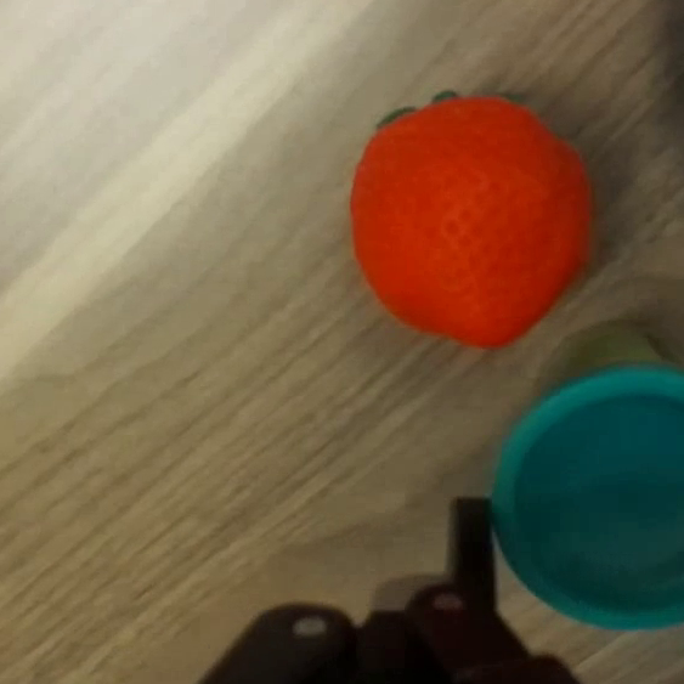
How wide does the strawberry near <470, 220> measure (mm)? 44 millimeters wide.
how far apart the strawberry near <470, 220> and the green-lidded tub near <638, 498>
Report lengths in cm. My estimate is 6.1 centimeters.
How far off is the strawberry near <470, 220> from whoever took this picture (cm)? Approximately 15.0 centimeters.
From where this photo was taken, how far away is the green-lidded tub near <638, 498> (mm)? Estimated at 169 millimeters.
